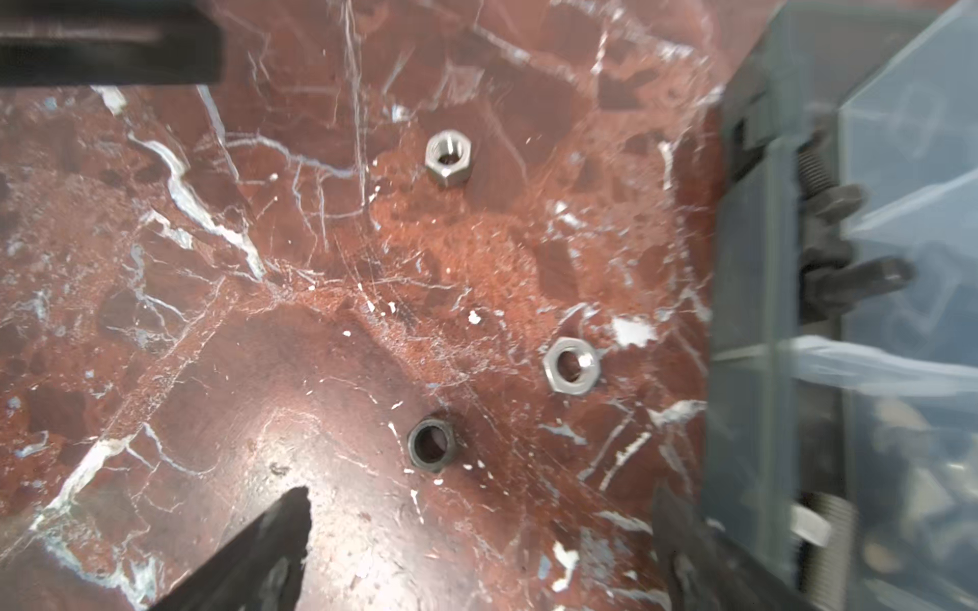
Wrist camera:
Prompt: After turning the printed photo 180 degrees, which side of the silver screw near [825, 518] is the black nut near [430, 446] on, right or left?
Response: right

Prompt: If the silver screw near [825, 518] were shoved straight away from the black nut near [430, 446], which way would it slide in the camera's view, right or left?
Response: right

